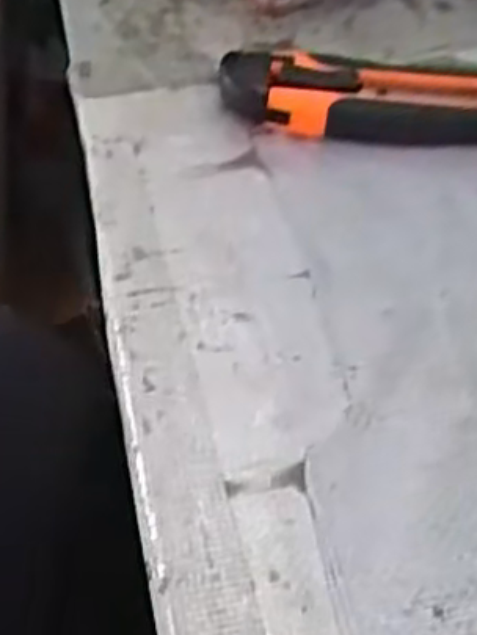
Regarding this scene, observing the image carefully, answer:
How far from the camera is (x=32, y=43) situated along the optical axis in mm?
715

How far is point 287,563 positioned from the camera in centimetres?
29.4

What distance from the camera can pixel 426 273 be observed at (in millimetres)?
370

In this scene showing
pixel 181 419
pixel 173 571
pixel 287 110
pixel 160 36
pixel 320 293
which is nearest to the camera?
pixel 173 571

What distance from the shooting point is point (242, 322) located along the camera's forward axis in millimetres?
350

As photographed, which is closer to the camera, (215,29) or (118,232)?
(118,232)

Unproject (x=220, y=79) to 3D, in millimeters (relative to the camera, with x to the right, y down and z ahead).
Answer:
(-8, -95, 427)

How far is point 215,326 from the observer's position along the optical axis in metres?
0.350

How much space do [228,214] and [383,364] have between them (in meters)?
0.082

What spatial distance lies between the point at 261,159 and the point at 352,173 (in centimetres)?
3.5

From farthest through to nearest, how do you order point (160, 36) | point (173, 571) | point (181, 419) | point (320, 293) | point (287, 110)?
point (160, 36) → point (287, 110) → point (320, 293) → point (181, 419) → point (173, 571)

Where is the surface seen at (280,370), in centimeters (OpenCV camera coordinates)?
(1.3, 1.7, 34.0)

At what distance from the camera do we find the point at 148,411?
329 millimetres

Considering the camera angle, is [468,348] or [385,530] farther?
[468,348]

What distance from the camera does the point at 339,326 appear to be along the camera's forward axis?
1.166 feet

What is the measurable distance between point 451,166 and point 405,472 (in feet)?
0.452

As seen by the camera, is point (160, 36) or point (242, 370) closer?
point (242, 370)

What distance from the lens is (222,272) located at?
1.196 ft

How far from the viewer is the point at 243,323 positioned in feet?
1.148

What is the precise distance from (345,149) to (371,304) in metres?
0.081

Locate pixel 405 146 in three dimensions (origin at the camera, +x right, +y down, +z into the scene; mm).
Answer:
(65, -66, 417)

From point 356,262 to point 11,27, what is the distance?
16.30 inches

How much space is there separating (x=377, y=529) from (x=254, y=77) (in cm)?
20.0
